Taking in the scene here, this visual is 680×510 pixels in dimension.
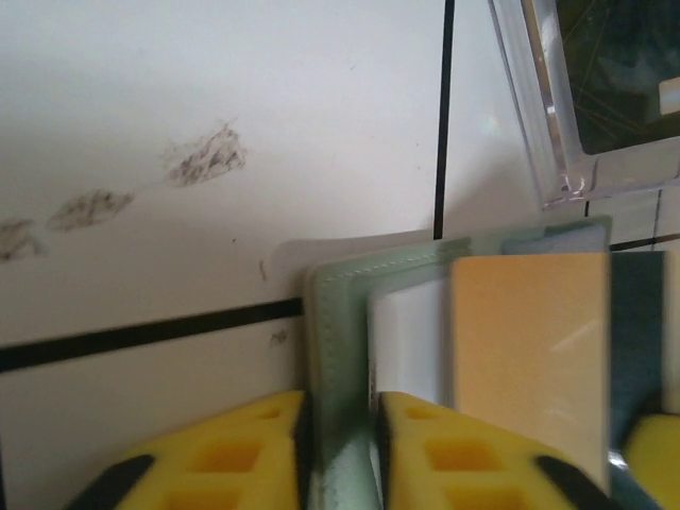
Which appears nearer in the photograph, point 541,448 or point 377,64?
point 541,448

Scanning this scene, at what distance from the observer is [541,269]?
101 mm

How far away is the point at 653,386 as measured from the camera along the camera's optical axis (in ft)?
0.32

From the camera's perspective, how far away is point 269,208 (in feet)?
0.27

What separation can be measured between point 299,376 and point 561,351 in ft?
0.21

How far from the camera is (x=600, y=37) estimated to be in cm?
12.7

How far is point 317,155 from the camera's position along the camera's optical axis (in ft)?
0.29

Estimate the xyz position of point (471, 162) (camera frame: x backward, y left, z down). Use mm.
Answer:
(-122, -39, -28)

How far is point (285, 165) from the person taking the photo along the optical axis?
0.08m

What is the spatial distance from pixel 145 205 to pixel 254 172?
2.1cm

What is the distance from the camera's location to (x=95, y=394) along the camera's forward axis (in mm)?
67

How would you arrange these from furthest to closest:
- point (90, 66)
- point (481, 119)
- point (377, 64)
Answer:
point (481, 119)
point (377, 64)
point (90, 66)

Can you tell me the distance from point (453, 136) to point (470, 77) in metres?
0.02

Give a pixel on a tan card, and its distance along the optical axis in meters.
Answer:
(526, 361), 0.105 meters

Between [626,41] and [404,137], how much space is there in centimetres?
8.2

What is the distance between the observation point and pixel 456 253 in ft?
0.39

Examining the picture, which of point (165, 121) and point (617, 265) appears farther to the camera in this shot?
point (617, 265)

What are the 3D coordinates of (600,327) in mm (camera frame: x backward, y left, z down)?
(-98, -62, 17)
